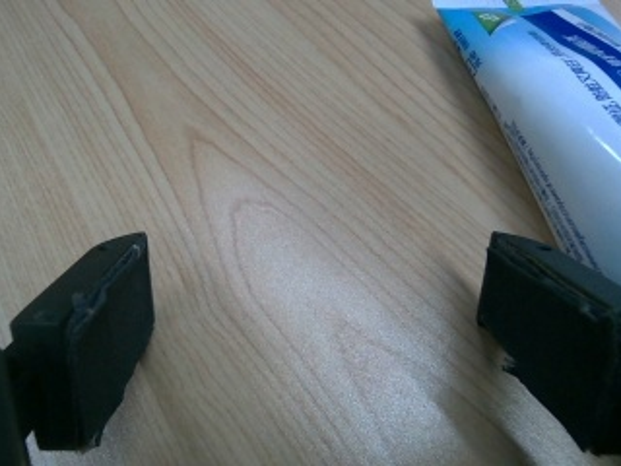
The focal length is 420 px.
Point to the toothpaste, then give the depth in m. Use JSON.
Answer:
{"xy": [588, 127], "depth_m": 0.104}

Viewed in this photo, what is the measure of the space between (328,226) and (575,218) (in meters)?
0.058

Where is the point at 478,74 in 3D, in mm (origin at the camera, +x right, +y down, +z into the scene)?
(51, -48, 132)

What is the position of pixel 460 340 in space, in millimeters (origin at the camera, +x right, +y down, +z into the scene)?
(35, 25, 102)

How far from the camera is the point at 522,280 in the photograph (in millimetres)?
77

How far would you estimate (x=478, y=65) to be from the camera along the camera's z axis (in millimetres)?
131

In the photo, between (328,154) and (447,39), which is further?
(447,39)

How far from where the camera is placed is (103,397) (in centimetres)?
6.6

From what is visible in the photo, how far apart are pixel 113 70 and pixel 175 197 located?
0.195 ft

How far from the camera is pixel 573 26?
0.136 m

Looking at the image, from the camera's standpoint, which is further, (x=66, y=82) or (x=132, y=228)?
(x=66, y=82)

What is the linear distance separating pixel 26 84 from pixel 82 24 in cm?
3.4

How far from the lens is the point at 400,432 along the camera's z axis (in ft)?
0.302

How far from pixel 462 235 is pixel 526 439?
49mm

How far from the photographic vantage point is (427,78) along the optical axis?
0.476ft

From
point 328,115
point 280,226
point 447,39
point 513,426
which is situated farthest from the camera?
point 447,39

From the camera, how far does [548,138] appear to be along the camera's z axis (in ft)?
0.360

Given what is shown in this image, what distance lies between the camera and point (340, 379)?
0.316 feet
